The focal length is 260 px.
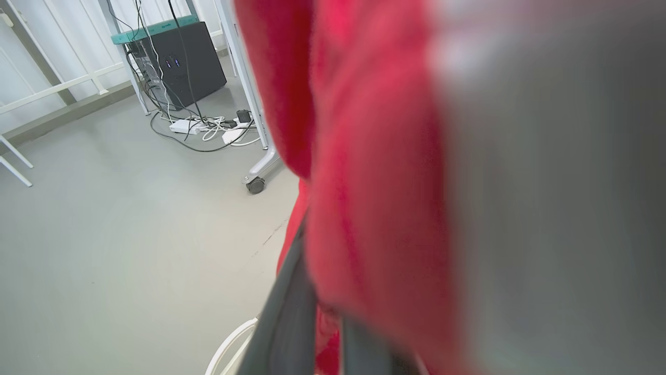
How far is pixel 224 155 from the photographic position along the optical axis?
3.798 feet

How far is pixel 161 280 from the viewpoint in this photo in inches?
26.86

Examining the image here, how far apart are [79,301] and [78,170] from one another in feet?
3.042

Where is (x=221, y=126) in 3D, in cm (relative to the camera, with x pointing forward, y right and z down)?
(134.2, -58.2, -31.4)

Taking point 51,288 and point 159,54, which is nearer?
point 51,288

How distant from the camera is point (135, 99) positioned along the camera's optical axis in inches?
82.58

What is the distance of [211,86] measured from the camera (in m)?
1.923

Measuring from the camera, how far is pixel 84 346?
565 mm

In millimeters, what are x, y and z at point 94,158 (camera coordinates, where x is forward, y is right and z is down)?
(1328, -1284, -149)

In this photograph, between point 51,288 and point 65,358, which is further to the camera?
point 51,288

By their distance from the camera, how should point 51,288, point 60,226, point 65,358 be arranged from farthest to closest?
point 60,226 > point 51,288 > point 65,358

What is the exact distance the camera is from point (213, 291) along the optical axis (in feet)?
2.095

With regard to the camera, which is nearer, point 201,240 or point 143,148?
point 201,240

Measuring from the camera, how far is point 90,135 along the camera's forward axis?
63.07 inches

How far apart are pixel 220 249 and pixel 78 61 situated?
2.234 metres

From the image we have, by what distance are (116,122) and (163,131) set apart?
22.96 inches

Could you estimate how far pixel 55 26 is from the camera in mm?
1689

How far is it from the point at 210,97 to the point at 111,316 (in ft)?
5.354

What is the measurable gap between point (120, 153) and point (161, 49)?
64.9 centimetres

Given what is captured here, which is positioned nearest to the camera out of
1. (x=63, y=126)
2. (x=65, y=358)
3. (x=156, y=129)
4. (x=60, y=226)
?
(x=65, y=358)

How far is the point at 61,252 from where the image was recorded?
81.3cm

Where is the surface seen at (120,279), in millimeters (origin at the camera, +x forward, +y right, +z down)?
(701, -603, 268)

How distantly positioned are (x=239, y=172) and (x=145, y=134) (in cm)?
88.3
